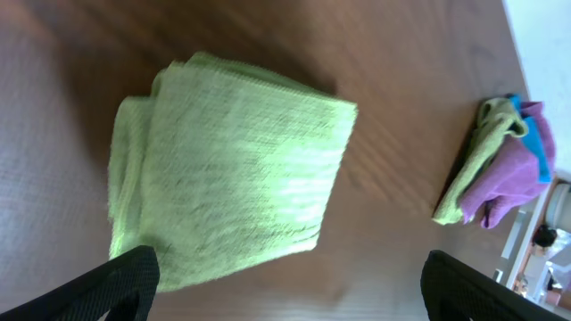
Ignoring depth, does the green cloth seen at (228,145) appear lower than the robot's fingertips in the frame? no
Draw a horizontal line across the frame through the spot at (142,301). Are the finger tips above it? yes
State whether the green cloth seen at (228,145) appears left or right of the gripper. left
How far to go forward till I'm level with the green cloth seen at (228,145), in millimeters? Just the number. 68
